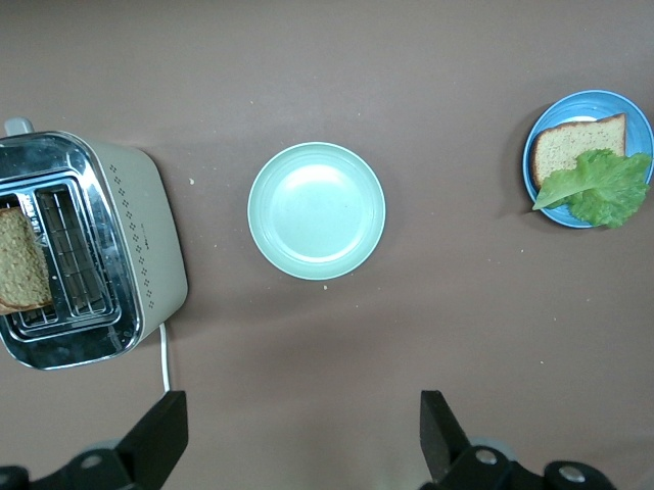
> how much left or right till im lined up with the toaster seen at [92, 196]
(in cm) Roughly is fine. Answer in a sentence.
Lining my fingers up with the toaster takes a sideways move of 23 cm to the left.
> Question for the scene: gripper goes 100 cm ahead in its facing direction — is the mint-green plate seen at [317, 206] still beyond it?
No
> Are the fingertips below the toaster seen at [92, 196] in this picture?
Yes.
